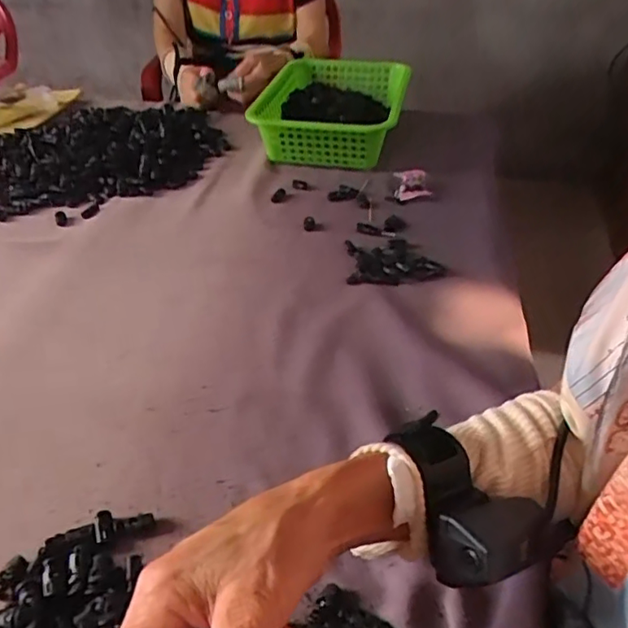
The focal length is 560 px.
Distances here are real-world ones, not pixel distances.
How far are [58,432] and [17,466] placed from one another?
4.2 centimetres

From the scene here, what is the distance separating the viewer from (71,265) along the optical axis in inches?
26.30

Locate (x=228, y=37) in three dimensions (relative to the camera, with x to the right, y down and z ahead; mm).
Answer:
(-186, -606, 1233)

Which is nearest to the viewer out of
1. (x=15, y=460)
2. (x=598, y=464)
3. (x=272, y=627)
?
(x=272, y=627)

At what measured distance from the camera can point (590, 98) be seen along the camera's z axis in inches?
59.19

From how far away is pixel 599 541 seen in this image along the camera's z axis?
0.920ft

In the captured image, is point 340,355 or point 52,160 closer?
point 340,355

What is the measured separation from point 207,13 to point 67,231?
0.711m

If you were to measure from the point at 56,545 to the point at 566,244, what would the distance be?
1.517 meters

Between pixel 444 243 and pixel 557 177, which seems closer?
pixel 444 243

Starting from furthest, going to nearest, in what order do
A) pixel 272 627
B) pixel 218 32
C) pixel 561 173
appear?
pixel 561 173 > pixel 218 32 > pixel 272 627

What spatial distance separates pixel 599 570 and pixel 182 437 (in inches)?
12.60

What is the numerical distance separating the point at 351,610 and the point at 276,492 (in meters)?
0.144

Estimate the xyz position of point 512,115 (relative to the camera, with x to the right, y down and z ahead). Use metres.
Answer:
(0.507, -0.507, 1.441)

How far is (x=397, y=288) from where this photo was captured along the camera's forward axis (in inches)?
24.25

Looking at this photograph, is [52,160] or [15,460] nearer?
[15,460]

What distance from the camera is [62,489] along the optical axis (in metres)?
0.439

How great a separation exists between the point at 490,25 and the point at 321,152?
90.9 cm

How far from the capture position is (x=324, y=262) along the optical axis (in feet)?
2.171

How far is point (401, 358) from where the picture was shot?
0.530 m

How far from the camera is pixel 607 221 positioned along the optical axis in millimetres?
1587

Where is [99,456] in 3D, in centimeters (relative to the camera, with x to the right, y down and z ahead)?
(-17.6, 11.8, 46.3)

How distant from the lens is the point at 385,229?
0.715 metres
